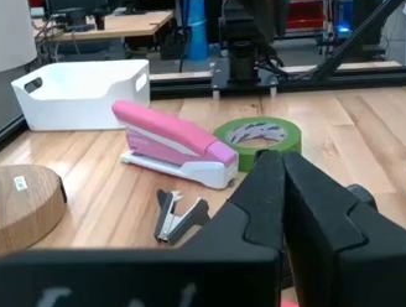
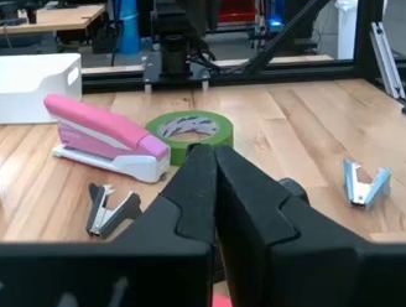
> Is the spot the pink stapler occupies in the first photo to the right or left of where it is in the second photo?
right
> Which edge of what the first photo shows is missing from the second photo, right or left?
left
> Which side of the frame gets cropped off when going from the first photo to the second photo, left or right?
left
